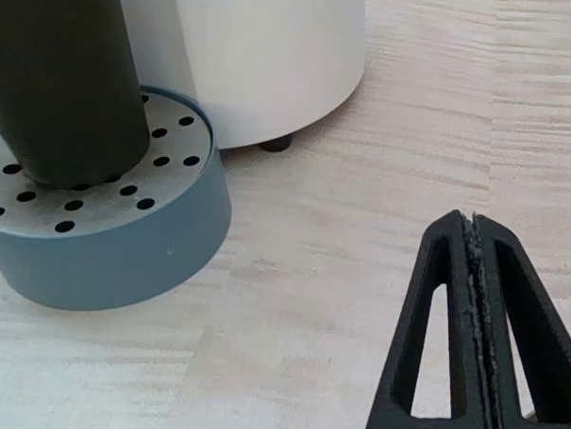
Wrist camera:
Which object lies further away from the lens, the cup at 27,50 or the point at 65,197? The point at 65,197 lies farther out.
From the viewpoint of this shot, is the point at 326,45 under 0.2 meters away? No
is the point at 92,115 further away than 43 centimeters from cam No
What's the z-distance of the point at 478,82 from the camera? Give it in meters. About 0.425 meters from the camera.
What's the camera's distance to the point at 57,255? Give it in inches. Roughly 11.0 inches.
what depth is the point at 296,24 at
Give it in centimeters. 33.9 centimeters, roughly.
